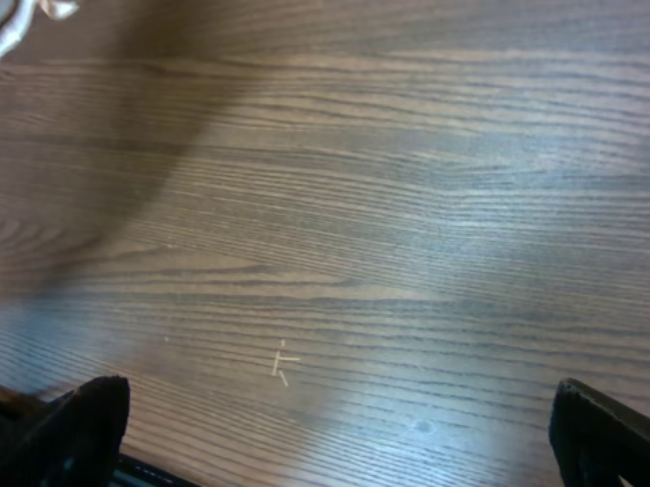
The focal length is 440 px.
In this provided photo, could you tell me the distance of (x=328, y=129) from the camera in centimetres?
32.5

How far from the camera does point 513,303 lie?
0.281 m

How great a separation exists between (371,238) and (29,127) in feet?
1.246

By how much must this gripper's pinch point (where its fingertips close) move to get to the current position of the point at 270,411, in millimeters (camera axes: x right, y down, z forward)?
(-46, 102, 262)

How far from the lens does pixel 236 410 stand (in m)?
0.370

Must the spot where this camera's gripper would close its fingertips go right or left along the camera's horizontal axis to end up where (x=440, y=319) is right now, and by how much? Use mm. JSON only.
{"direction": "right", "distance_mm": 78}

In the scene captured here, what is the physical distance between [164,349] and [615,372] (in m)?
0.348

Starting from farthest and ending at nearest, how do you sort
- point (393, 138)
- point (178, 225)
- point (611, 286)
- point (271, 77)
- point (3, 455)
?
point (178, 225), point (271, 77), point (393, 138), point (611, 286), point (3, 455)

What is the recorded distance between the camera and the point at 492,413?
29.0 cm

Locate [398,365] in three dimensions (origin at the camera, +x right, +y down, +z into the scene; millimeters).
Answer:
(53, 88, 313)

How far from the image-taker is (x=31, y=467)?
0.225 ft

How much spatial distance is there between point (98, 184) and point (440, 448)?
14.72 inches

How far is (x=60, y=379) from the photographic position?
0.453 m

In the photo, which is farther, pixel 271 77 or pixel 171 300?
pixel 171 300

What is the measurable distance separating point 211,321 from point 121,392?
28.4cm

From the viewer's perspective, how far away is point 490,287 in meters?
0.286

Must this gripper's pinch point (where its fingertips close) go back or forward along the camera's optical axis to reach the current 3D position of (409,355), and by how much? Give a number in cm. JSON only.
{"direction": "forward", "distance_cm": 21.5}

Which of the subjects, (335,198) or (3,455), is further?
(335,198)

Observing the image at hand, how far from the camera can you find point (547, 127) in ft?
0.880

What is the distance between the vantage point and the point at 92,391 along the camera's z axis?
0.085m

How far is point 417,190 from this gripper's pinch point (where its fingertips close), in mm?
227

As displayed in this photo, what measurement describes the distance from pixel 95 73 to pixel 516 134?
1.228 ft

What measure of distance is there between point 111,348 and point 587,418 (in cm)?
43.0

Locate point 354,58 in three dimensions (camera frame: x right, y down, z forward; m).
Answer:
(0.021, -0.133, 0.315)

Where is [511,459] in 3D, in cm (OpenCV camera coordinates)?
(12.4, 14.3, 28.7)

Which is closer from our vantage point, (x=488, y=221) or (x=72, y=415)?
(x=72, y=415)

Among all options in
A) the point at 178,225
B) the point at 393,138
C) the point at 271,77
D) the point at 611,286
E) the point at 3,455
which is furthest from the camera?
the point at 178,225
